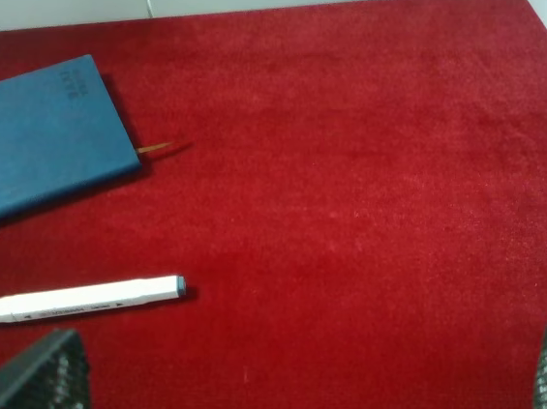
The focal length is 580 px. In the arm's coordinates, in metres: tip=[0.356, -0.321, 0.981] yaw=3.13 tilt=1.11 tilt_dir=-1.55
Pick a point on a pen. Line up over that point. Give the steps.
Pen: at (25, 306)
Going straight down, the gripper lands: below the picture
Gap right in the picture ≈ -0.196 m
Gap up in the picture ≈ 0.165 m
Picture right, in the arm's axes = (cos(yaw), sin(yaw)) = (cos(3.13), sin(3.13)) = (-1.000, 0.012)
Picture up, in the arm's axes = (-sin(yaw), cos(yaw)) = (-0.012, -1.000)
Move = gap right · picture right + gap up · picture up = -0.196 · (-1.000, 0.012) + 0.165 · (-0.012, -1.000) = (0.194, -0.167) m
Goal = tip + move = (0.356, -0.321) + (0.194, -0.167) = (0.550, -0.488) m
Length of the move = √(0.194² + (-0.167)²) = 0.256 m
Lined up already (within 0.02 m)? 0.256 ≥ 0.02, so no
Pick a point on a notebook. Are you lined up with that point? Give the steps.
Notebook: at (53, 137)
Going straight down, the gripper lands: below the picture
Gap right in the picture ≈ -0.217 m
Gap up in the picture ≈ 0.332 m
Picture right, in the arm's axes = (cos(yaw), sin(yaw)) = (cos(3.13), sin(3.13)) = (-1.000, 0.012)
Picture up, in the arm's axes = (-sin(yaw), cos(yaw)) = (-0.012, -1.000)
Move = gap right · picture right + gap up · picture up = -0.217 · (-1.000, 0.012) + 0.332 · (-0.012, -1.000) = (0.213, -0.335) m
Goal = tip + move = (0.356, -0.321) + (0.213, -0.335) = (0.569, -0.656) m
Length of the move = √(0.213² + (-0.335)²) = 0.397 m
Lined up (within 0.02 m)? 0.397 ≥ 0.02, so no
